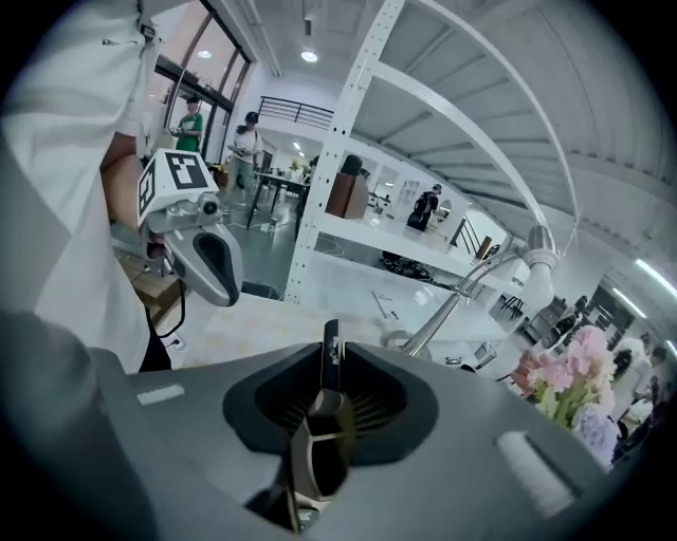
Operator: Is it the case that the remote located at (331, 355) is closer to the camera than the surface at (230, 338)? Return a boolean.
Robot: true
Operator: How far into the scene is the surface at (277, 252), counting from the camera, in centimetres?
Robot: It's 188.6cm away.
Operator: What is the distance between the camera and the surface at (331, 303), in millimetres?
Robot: The camera is 672mm from the surface at (331, 303).
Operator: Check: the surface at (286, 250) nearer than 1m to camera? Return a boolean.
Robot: false
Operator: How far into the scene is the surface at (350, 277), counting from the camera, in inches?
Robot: About 36.4in.
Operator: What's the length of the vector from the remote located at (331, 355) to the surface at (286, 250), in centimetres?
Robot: Best guess: 198.7cm.
